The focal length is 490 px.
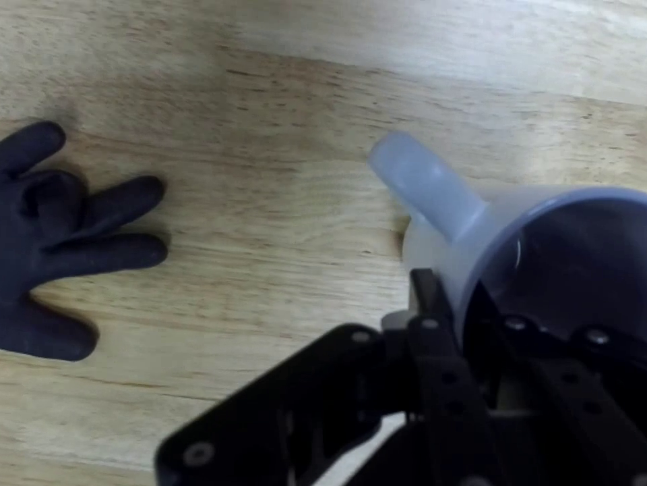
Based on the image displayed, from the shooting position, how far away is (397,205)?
281 mm

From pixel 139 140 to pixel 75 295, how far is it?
9.9 centimetres

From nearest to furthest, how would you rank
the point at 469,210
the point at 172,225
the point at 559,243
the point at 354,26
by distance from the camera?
the point at 469,210 < the point at 559,243 < the point at 354,26 < the point at 172,225

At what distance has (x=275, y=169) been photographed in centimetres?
28.3

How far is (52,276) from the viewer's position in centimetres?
28.6

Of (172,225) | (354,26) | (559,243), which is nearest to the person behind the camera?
(559,243)

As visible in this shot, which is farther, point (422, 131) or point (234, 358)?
point (234, 358)

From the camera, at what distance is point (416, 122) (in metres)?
0.274

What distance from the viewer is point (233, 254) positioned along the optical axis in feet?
0.957

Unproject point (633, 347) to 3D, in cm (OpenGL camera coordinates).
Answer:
(7.3, -2.4, -11.1)

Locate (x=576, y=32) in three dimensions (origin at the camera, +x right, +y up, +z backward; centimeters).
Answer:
(13.8, 11.5, -26.1)

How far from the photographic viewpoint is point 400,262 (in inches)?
11.25

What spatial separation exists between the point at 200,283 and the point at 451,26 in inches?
7.96

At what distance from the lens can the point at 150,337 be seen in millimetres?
302

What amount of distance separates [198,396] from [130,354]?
4.8cm

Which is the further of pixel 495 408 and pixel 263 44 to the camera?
pixel 263 44

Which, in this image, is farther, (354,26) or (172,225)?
(172,225)

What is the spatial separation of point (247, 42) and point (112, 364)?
0.204 meters

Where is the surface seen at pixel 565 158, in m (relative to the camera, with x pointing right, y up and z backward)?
(0.137, 0.048, -0.271)

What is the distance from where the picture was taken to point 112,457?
316 mm

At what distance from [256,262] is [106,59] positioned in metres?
0.138

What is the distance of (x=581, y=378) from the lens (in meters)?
0.095

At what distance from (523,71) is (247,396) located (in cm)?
24.3
